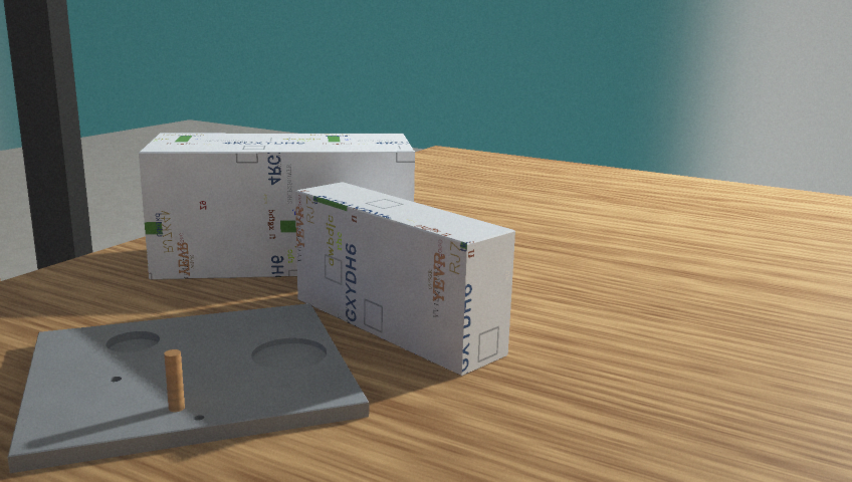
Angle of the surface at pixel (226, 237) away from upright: 0°
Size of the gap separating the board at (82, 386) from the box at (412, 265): 0.9 cm
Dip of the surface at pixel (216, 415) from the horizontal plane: 0°
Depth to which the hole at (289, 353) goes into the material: 0.4 cm
